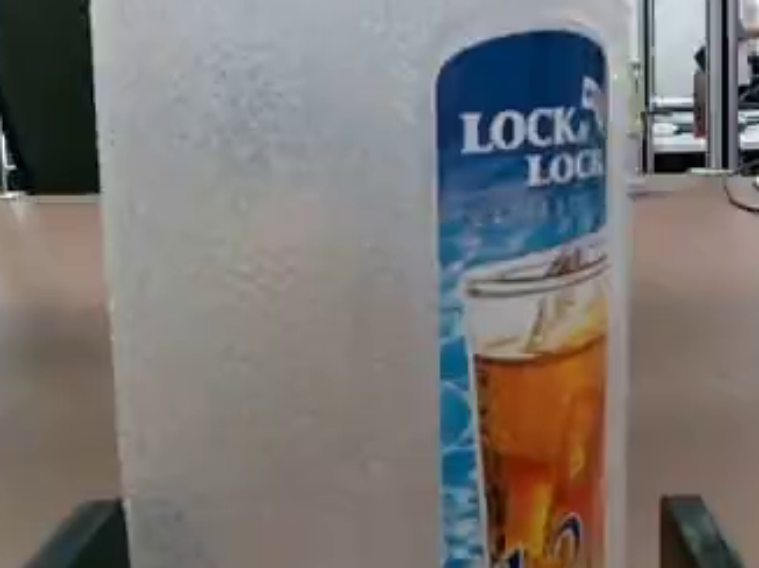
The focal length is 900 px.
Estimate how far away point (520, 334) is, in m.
0.127
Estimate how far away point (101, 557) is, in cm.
12.8
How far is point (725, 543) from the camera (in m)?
0.123
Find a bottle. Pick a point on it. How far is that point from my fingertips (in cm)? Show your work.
Where the fingertips would meet: pixel (402, 506), depth ≈ 15.6 cm
Bottle: pixel (359, 213), depth ≈ 11.8 cm
Ahead = object depth - fingertip depth = 11.8 - 15.6 = -3.8 cm
Right of the fingertips ≈ -0.4 cm
Down from the fingertips ≈ -5.2 cm
Total distance = √(ahead² + right² + down²) = √((-3.8)² + (-0.4)² + (-5.2)²) = 6.5 cm
